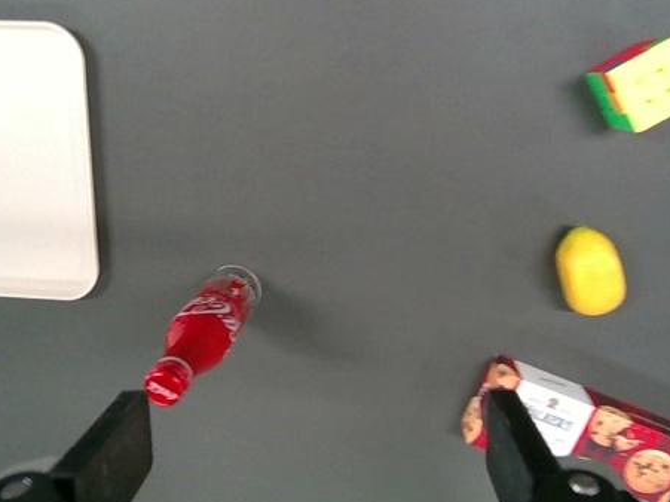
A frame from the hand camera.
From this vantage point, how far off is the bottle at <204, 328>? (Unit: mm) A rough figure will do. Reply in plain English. The distance from the camera to the bottle at <204, 328> comes out to 450 mm.
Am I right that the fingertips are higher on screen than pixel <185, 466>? Yes.
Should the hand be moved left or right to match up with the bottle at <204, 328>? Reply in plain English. Relative to the end effector, the bottle at <204, 328> falls on the left.
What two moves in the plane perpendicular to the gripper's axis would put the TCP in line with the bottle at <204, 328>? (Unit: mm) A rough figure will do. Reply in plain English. The in-plane displacement from the gripper axis to the bottle at <204, 328> amounts to 105 mm left and 82 mm down.
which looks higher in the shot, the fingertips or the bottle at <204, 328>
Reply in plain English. The bottle at <204, 328> is higher in the shot.
